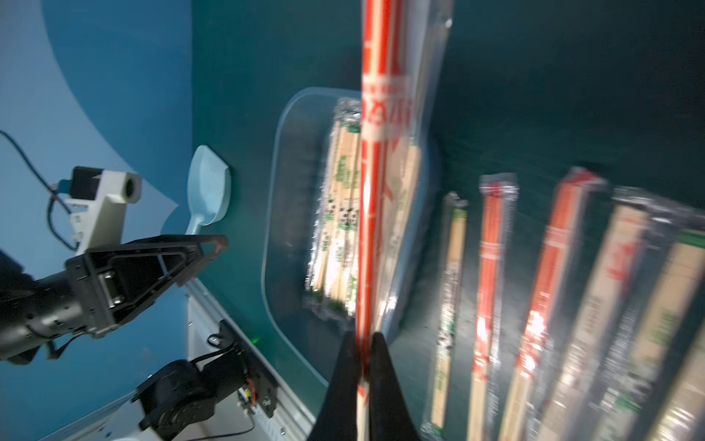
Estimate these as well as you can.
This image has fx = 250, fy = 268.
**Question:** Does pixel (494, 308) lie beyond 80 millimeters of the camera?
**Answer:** yes

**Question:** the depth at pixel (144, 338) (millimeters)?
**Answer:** approx. 634 millimeters

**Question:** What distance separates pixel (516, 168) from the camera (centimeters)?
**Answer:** approx. 17.8 centimeters

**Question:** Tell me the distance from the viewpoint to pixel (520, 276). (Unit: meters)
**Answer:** approx. 0.182 meters

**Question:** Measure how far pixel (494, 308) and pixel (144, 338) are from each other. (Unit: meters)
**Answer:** approx. 0.815 meters

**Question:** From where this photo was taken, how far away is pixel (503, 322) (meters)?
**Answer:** approx. 0.191 meters

